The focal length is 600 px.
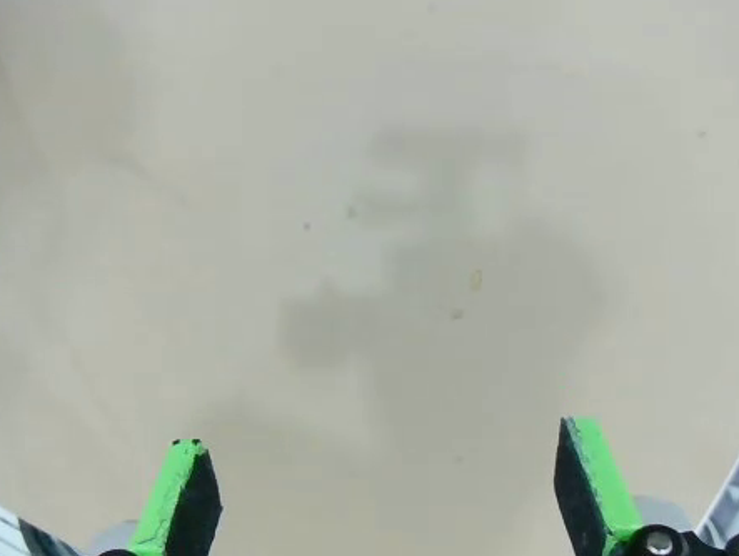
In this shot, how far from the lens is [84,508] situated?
0.36 meters

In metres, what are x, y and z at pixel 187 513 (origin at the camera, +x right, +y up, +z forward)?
(-0.036, -0.046, 0.110)

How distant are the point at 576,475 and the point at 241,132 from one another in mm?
270

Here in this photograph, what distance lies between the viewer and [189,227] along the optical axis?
0.34 metres

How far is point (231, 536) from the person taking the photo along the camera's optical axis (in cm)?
36.6

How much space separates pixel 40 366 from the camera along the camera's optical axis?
0.35 m

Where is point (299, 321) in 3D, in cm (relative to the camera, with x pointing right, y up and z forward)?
(-4.0, -2.4, 34.2)

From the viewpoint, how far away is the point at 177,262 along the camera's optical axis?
338 millimetres

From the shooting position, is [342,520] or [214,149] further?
[342,520]

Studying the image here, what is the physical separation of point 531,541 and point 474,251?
0.643 ft

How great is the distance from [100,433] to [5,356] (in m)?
0.08

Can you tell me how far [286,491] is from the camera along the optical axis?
359 millimetres

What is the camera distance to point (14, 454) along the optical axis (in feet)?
1.18

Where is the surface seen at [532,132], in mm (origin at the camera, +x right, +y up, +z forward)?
(90, 81, 322)

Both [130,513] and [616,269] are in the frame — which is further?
[130,513]

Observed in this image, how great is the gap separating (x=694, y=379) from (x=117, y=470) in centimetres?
37.8

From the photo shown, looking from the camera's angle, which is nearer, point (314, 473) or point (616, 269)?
point (616, 269)

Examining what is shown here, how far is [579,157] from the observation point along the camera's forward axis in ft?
1.06

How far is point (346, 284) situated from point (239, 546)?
0.624ft

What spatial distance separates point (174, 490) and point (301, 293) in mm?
231

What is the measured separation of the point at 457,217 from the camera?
0.33 metres
